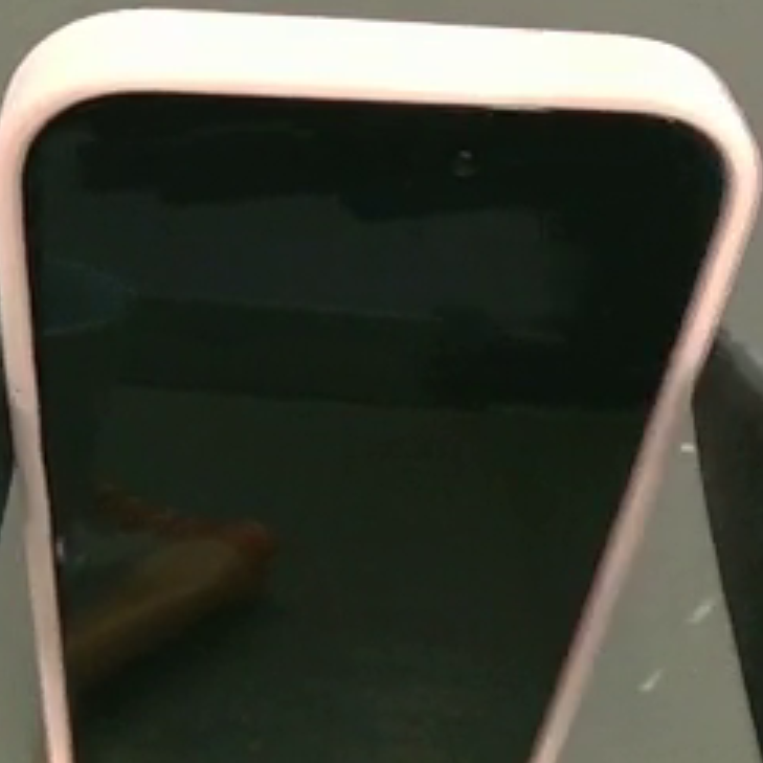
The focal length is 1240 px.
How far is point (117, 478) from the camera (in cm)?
14.4
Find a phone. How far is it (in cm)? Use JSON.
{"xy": [368, 293], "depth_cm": 12.8}
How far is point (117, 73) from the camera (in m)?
0.112
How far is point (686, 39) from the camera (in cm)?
39.6
